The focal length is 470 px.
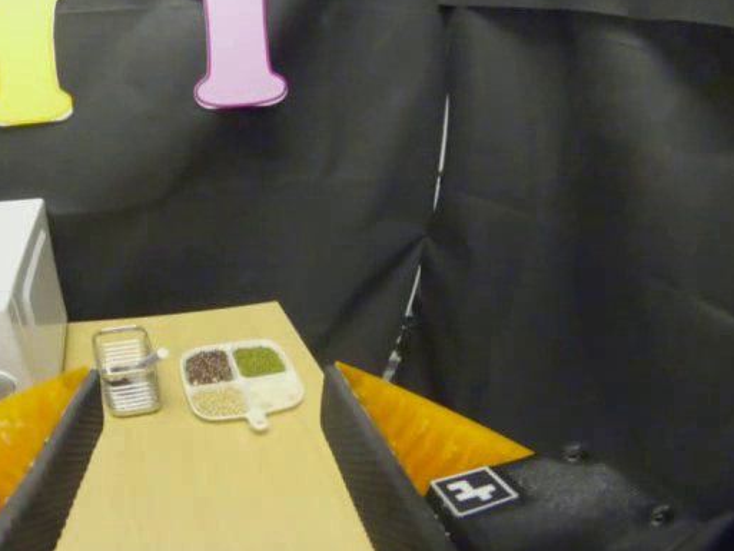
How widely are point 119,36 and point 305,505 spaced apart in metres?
0.834

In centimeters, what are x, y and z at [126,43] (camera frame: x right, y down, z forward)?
(-37.6, -43.7, 58.3)

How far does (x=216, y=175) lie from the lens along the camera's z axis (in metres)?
0.775

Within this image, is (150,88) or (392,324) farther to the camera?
(392,324)

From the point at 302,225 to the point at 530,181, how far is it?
46.4 centimetres

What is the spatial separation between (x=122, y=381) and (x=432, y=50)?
90.4 cm

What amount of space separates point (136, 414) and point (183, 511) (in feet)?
0.596

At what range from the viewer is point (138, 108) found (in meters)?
0.643

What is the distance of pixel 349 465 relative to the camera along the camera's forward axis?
12.3cm

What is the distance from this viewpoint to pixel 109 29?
557 mm

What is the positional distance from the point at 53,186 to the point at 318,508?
2.320ft

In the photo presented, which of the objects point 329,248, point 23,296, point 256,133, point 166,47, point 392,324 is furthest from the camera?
point 392,324

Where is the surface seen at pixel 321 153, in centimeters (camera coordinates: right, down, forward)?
(-8.4, -26.7, 86.0)

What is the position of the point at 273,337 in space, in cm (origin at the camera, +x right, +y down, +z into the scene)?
(-14.7, 11.6, 73.5)

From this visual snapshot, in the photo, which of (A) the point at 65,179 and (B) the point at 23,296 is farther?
(A) the point at 65,179

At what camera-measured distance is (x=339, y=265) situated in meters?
1.007

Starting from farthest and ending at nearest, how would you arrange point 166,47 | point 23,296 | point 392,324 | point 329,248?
point 392,324 > point 329,248 > point 166,47 > point 23,296

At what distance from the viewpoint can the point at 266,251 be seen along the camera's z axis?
904 mm

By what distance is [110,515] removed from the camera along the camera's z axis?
0.383m

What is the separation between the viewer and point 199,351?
65.1 centimetres

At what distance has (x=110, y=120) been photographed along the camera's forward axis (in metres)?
0.630

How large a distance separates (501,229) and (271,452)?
0.624m
